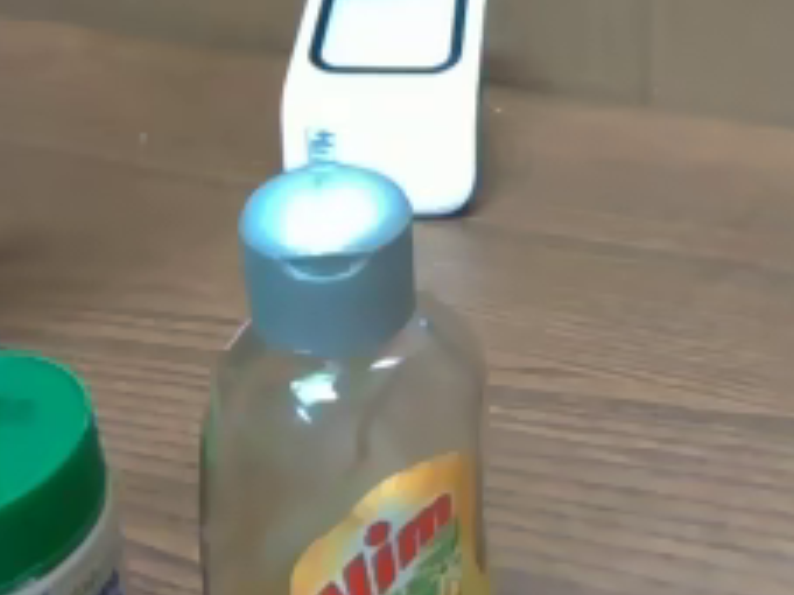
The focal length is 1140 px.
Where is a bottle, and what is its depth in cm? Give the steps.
Position in the image: (355, 498)
Edge pixels: (201, 462), (484, 454)
Span in pixels = √((484 − 201)² + (462 − 454)²) = 283 px
Physical span ≈ 5.5 cm
Distance from the camera = focal length × physical span / span in pixels = 1140 × 5.5 / 283 = 22.2 cm
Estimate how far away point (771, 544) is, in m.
0.346
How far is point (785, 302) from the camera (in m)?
0.469
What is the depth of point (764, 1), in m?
0.611
